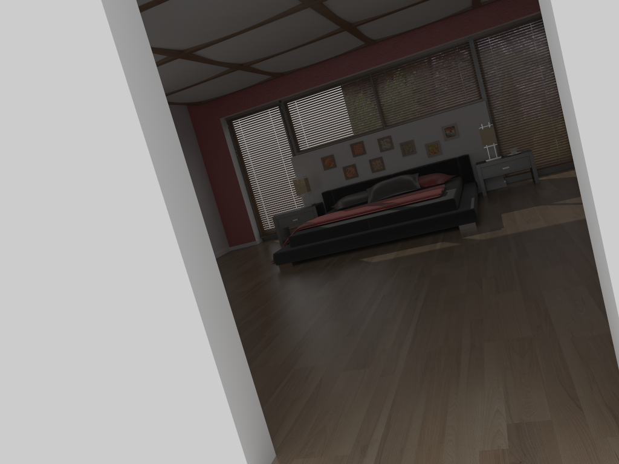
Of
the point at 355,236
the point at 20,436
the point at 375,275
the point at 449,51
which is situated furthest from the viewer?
the point at 449,51

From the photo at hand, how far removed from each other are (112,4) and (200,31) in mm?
2938

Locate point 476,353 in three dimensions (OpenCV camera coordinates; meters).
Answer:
(0.75, 0.55, 2.41)

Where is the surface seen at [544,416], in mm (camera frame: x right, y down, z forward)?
(786, 618, 1793)

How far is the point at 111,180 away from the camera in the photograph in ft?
5.77

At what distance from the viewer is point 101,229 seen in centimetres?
181

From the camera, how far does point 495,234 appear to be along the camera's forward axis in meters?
4.67

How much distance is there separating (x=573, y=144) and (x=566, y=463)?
0.90 m

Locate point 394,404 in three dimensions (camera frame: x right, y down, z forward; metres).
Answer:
(0.34, 0.70, 2.16)

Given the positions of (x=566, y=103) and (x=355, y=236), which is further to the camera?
(x=355, y=236)

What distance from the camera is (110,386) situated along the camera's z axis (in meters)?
1.94

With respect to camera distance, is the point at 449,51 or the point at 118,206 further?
the point at 449,51

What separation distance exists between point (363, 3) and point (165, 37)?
1.91 meters

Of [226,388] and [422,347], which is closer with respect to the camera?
[226,388]

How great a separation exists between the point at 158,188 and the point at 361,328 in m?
1.82

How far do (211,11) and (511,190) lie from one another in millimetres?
4536

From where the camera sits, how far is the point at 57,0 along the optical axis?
1.68m

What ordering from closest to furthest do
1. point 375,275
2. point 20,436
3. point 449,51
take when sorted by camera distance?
point 20,436
point 375,275
point 449,51

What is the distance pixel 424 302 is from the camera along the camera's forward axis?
3.35 m

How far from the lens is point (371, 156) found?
7.81 m

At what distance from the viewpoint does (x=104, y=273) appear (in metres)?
1.85

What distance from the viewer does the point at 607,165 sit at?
1.32 meters

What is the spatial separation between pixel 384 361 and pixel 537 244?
1937 mm
